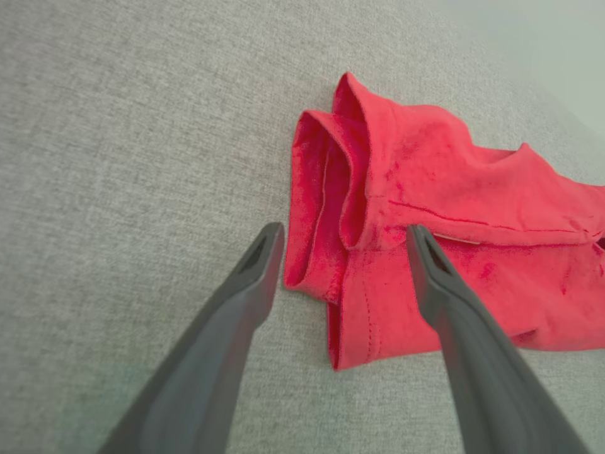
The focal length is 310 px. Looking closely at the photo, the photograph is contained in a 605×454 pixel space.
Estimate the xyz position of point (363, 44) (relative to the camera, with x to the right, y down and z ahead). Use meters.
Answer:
(0.040, -0.121, 0.194)

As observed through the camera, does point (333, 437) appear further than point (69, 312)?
Yes

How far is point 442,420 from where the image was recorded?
0.146 m

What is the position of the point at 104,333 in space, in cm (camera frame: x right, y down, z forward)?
(-6.2, 3.4, 10.3)

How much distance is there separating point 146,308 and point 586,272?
11.44 inches

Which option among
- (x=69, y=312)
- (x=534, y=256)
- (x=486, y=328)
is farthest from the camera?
(x=534, y=256)

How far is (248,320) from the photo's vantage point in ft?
0.255

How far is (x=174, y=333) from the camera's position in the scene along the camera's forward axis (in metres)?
0.110

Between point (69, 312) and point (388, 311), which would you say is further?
point (388, 311)

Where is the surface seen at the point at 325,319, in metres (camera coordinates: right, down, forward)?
(0.010, 0.040, 0.132)

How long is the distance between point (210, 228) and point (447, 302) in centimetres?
8.8

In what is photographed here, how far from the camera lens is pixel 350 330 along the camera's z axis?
125 mm

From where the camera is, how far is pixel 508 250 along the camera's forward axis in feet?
0.610

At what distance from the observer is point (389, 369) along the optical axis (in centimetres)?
13.9

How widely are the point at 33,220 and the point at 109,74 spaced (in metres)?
0.061

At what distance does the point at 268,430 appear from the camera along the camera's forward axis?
116 millimetres

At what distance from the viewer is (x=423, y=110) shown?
0.525 feet

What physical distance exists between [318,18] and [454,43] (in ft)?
0.513

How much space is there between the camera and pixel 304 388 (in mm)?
124

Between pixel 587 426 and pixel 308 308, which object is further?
pixel 587 426

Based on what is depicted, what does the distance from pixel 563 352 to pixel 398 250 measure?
163 mm

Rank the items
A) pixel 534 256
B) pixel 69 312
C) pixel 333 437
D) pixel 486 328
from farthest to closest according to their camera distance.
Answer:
pixel 534 256, pixel 333 437, pixel 69 312, pixel 486 328
